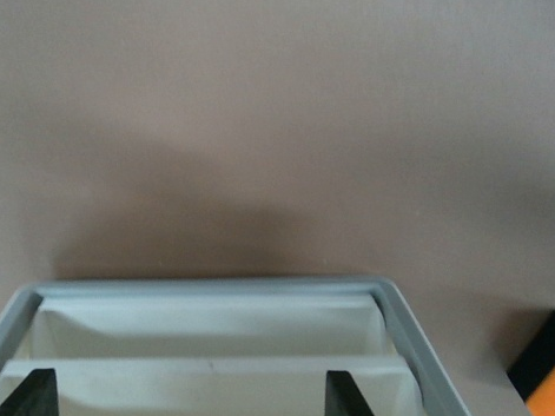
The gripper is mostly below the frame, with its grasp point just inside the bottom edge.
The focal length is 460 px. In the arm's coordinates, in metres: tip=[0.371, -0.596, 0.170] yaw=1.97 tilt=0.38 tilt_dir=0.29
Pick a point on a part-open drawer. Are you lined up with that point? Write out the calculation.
Part-open drawer: at (204, 286)
Where the gripper would land: (215, 197)
Offset right in the image: about -0.009 m
Offset up in the image: about -0.069 m
Image right, in the arm's axes = (cos(yaw), sin(yaw)) = (cos(1.97), sin(1.97)) = (-0.389, 0.921)
Image up, in the arm's axes = (-sin(yaw), cos(yaw)) = (-0.921, -0.389)
Move = offset right * image right + offset up * image up = -0.009 * (-0.389, 0.921) + (-0.069) * (-0.921, -0.389) = (0.067, 0.019) m
Goal = tip + move = (0.371, -0.596) + (0.067, 0.019) = (0.438, -0.577) m
Distance to move = sqrt(0.067^2 + 0.019^2) = 0.070 m
Lined up (within 0.02 m)? 0.070 >= 0.02, so no
